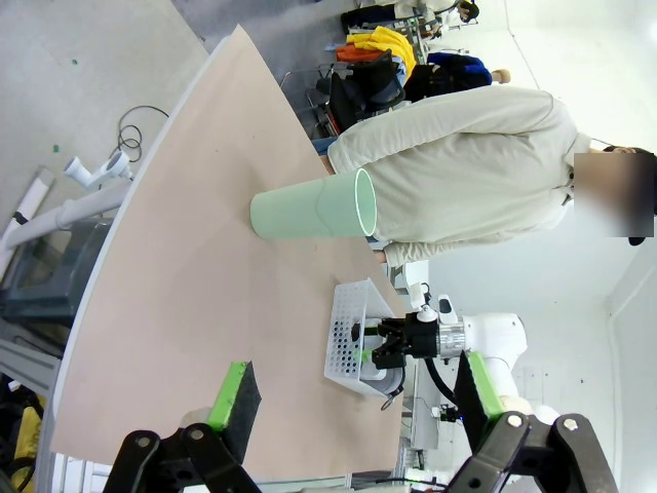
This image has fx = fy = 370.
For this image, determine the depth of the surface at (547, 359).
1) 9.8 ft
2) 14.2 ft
1
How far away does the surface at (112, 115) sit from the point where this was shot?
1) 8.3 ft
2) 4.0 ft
2
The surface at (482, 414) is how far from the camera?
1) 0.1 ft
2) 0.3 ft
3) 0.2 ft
2
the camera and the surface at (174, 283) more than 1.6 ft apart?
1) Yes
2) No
2
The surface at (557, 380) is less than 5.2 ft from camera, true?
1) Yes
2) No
2
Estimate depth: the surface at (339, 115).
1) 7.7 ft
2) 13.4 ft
1
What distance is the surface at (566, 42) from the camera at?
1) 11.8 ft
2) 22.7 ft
1
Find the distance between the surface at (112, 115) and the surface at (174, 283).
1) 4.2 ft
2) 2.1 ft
1
